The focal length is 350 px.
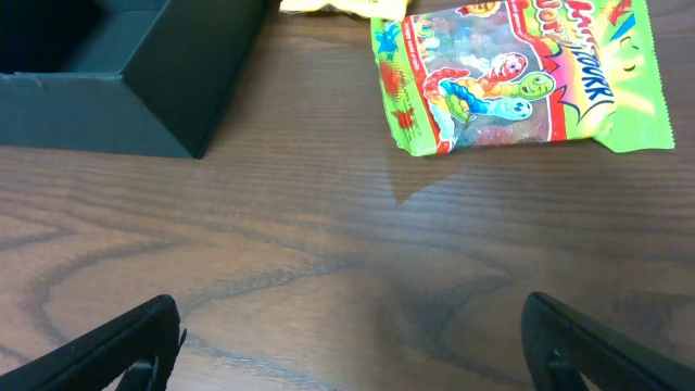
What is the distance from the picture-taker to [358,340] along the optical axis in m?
0.175

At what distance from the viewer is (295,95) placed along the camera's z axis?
26.8cm

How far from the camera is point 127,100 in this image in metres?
0.202

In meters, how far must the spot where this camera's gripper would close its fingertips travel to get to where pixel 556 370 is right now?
0.052

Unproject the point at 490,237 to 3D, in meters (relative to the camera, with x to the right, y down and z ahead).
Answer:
(0.079, 0.024, 0.190)

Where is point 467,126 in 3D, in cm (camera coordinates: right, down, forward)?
(7.2, -3.9, 20.6)

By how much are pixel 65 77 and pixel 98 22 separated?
0.782ft

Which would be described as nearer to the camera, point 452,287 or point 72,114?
point 452,287

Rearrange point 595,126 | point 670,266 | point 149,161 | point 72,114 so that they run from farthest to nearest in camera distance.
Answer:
point 149,161 > point 72,114 > point 595,126 > point 670,266

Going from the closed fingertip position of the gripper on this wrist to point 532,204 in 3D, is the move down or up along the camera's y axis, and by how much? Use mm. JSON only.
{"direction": "up", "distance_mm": 29}

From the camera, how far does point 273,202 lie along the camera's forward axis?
0.224 m

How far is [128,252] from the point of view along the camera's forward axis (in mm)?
223

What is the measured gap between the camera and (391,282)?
7.35 inches

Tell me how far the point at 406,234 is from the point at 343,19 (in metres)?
0.207

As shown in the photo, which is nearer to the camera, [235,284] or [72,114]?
[235,284]

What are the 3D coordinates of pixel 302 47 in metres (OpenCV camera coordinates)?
(-0.035, -0.123, 0.294)

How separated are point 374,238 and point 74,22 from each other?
371 millimetres

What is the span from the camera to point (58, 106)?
216 mm

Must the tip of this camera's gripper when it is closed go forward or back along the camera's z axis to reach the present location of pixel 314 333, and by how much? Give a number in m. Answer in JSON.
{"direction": "forward", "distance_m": 0.085}

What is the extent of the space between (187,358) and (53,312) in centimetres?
9.7

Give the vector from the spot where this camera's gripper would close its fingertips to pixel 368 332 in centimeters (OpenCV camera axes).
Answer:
(1.2, 3.5, 8.2)

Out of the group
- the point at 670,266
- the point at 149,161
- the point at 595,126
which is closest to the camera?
the point at 670,266

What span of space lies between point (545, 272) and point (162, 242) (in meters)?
0.222

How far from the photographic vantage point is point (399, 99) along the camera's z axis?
223mm

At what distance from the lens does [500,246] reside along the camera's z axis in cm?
18.7

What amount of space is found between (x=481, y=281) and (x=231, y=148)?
18.4 cm

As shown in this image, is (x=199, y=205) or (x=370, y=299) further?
(x=199, y=205)
